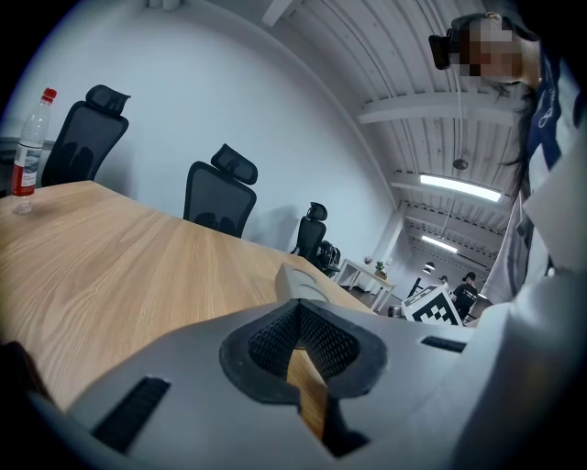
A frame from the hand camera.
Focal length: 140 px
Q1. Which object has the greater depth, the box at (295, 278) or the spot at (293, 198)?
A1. Farther: the spot at (293, 198)

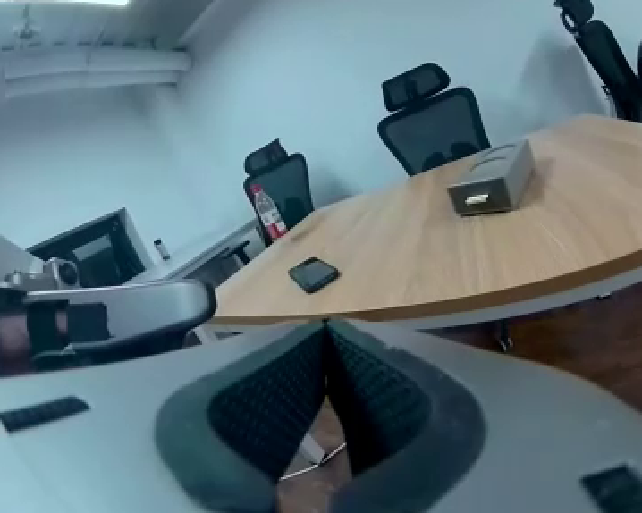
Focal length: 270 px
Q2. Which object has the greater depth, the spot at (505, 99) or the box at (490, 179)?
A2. Farther: the spot at (505, 99)

